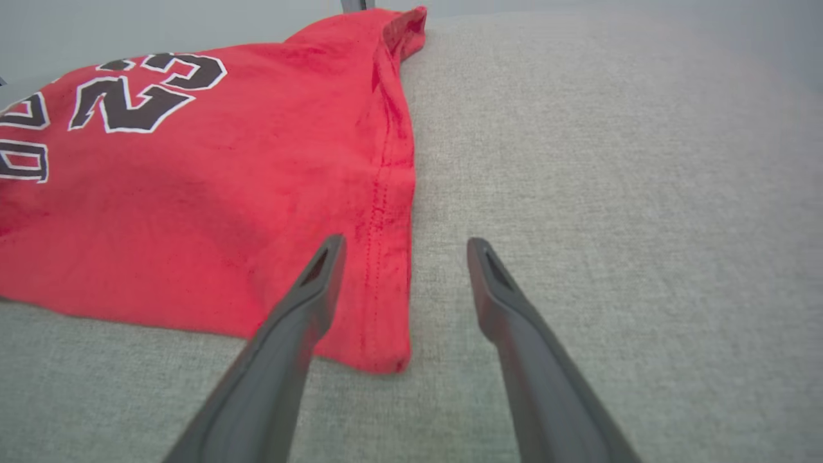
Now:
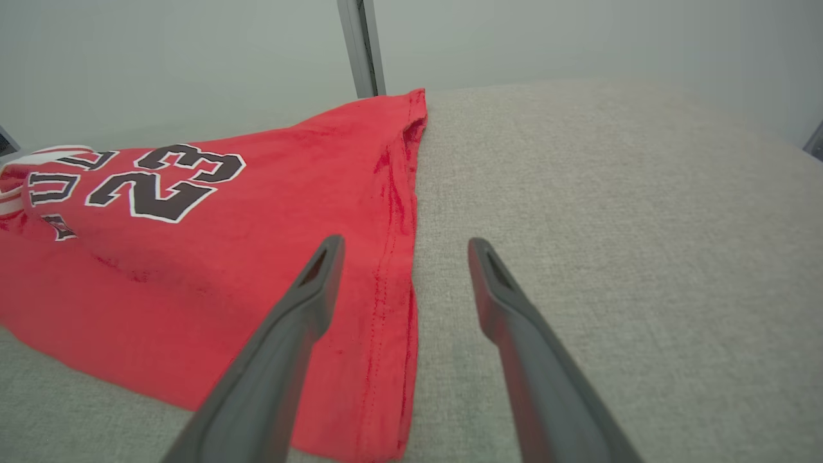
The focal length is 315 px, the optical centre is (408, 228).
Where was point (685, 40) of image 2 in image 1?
out of view
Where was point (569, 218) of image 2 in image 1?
[526, 147]
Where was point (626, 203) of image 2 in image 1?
[593, 133]
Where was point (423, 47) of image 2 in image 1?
out of view
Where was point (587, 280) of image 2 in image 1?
[529, 208]
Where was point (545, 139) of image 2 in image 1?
[522, 66]
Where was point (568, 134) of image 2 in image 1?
[549, 61]
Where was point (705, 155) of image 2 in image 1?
[695, 87]
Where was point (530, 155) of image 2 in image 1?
[500, 82]
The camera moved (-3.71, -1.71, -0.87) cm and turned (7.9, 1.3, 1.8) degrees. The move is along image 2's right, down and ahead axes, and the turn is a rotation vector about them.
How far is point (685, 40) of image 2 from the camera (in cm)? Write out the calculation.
In image 1: out of view, so can't triangulate
Depth by eye ≈ 55.5 cm
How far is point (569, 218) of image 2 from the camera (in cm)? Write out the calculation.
In image 1: (526, 147)
Lens distortion: small
Corrected for the turn = (526, 147) rotated by (-7.9, -1.3, -1.8) degrees = (513, 189)
Disparity in x = 513 - 569 = -56 px
Pixels from centre = 513 - 408 = 105 px
Depth = (focal length · move right - pixels from centre · move ahead) / disparity = (315 · (-3.71) - 105 · (-0.87)) / (-56) = (-1168.65 - (-91.35)) / (-56) = -1077.3 / (-56) = 19.2 cm
